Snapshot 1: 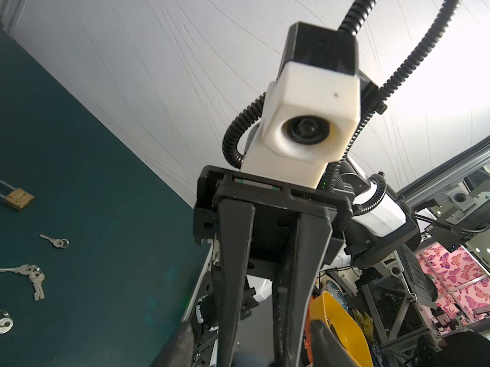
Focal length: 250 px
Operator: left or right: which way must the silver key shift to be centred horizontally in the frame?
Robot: right
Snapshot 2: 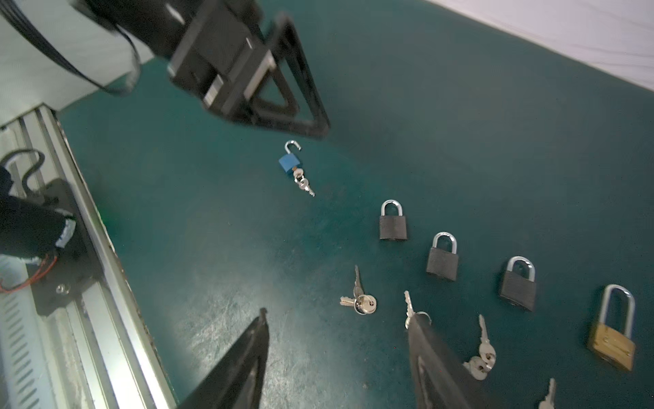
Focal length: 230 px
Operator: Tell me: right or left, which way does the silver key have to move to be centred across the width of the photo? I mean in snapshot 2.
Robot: left
